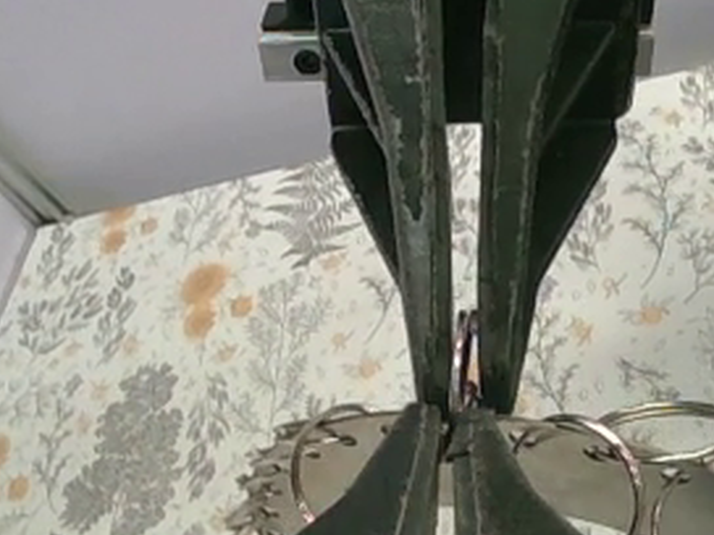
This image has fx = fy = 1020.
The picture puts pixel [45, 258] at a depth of one hundred centimetres.
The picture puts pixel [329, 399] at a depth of seventy-two centimetres.
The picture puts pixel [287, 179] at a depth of ninety centimetres.
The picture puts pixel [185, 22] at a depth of eighty-seven centimetres.
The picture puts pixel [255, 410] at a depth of seventy-five centimetres.
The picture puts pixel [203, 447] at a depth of seventy-five centimetres.
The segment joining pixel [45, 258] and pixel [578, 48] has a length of eighty-eight centimetres.
